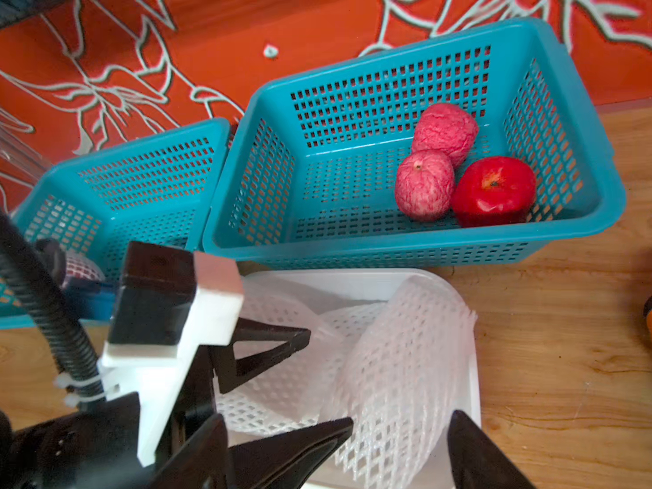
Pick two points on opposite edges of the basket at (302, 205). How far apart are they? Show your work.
True span ≈ 36.2 cm
Opposite edges: (206, 217), (598, 119)
Apparent span = √((598 − 206)² + (217 − 119)²) = 404 px
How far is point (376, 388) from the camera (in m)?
0.210
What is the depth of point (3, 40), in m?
0.438
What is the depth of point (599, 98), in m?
0.381
